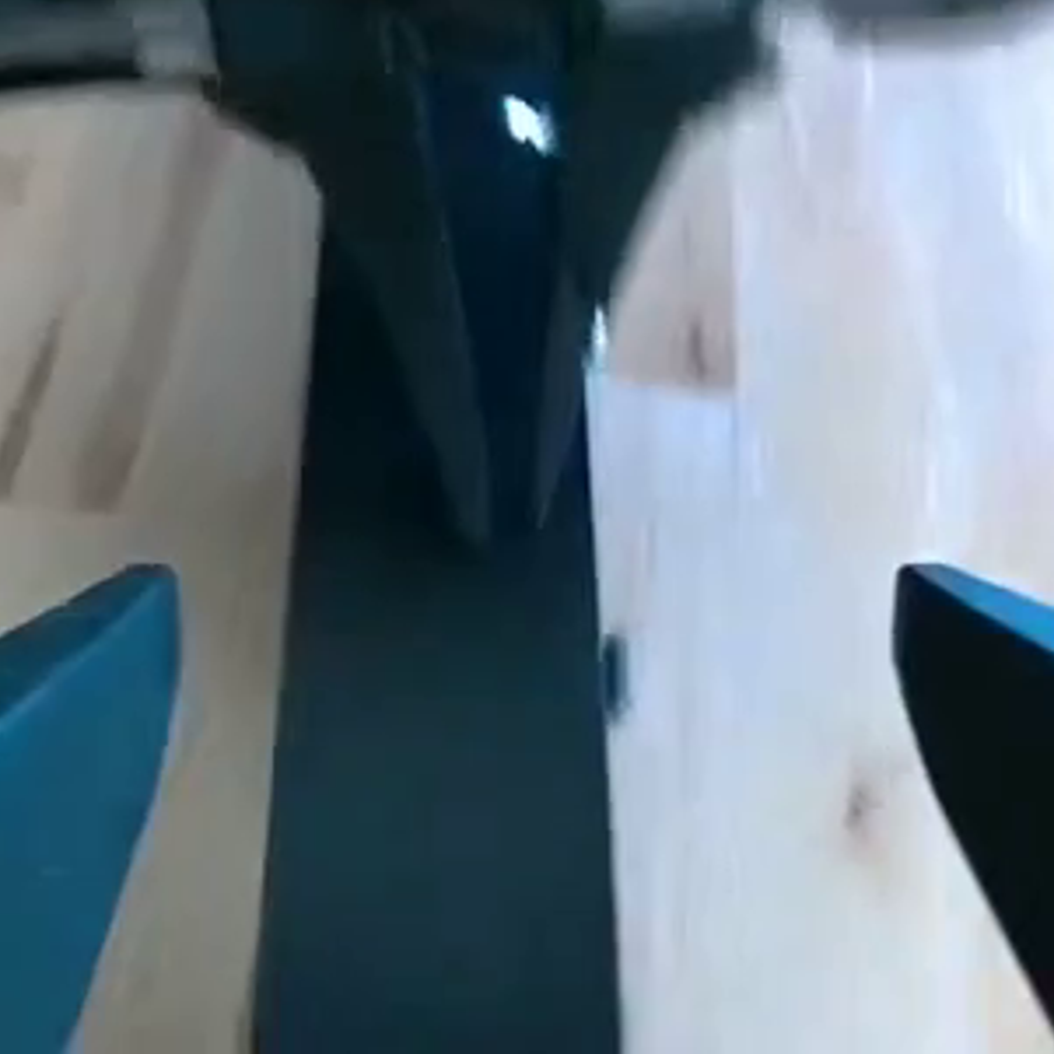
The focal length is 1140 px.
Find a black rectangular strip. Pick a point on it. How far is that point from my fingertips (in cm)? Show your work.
Where the fingertips would meet: pixel (554, 618), depth ≈ 10.9 cm
Black rectangular strip: pixel (435, 880), depth ≈ 19.2 cm
Forward = object depth - fingertip depth = 19.2 - 10.9 = 8.3 cm
Right of the fingertips ≈ -1.2 cm
Down from the fingertips ≈ 5.9 cm
Total distance = √(forward² + right² + down²) = √(8.3² + (-1.2)² + 5.9²) = 10.3 cm
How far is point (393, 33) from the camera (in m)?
0.166
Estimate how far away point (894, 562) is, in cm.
24.7
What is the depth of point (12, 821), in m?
0.071
